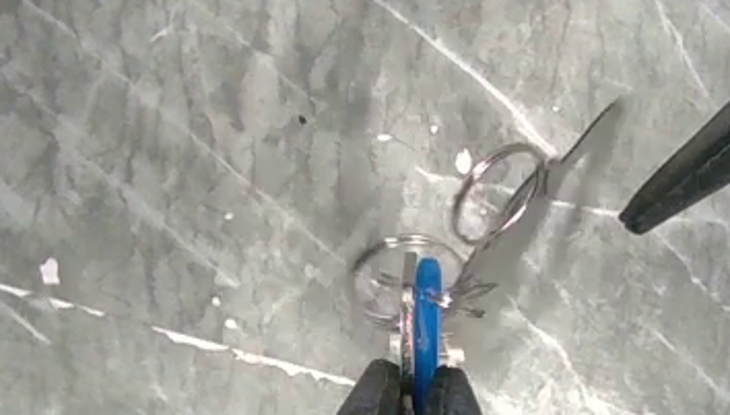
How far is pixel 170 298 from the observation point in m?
0.303

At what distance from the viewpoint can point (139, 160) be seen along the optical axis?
11.99 inches

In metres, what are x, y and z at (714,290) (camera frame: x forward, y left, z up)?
(0.312, -0.128, -0.030)

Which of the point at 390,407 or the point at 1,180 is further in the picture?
the point at 1,180

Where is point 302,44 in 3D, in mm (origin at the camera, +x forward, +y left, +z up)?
(309, 20, 54)

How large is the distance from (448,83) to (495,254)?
0.061 m

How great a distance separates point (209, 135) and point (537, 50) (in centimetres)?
11.6

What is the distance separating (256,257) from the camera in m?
0.305

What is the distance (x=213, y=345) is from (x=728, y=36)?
213 mm

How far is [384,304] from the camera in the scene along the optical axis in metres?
0.306

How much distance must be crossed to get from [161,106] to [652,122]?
0.170 m

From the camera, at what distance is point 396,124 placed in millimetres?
309

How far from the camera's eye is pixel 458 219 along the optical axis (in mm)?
309

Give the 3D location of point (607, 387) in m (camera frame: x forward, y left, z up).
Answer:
(0.309, -0.087, -0.064)

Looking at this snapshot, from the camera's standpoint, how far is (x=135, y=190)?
11.97 inches

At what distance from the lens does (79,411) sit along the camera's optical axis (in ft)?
0.984

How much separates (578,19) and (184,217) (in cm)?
15.2

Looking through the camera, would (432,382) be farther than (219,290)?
No

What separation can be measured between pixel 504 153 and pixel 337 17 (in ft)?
0.240

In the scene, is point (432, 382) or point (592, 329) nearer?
point (432, 382)

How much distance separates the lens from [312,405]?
304 mm
